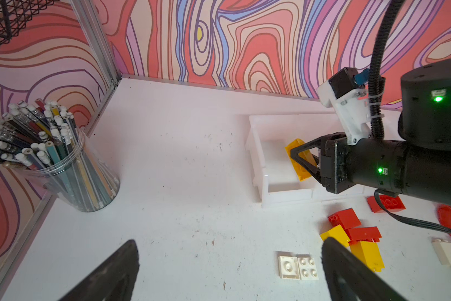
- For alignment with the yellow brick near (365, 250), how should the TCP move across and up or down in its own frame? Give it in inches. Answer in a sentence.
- Move the gripper 10.0 in to the right and 8.6 in down.
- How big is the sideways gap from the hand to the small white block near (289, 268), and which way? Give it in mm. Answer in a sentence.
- Lining my fingers up with the small white block near (289, 268) takes a sideways move of 111 mm to the right.
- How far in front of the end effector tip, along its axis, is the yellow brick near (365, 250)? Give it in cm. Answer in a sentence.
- For the fingertips to be even with the yellow brick near (365, 250), the arm must advance 15.4 cm.
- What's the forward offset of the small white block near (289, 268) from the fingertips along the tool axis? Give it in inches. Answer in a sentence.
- In the pointing direction, the distance still to close between the jaws and the small white block near (289, 268) is 5.4 in.
